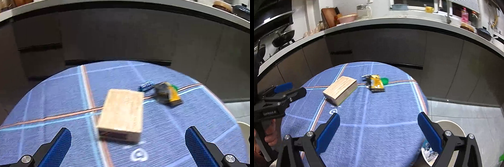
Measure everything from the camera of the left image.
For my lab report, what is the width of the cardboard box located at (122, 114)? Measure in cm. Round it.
7
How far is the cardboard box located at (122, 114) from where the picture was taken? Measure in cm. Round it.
25
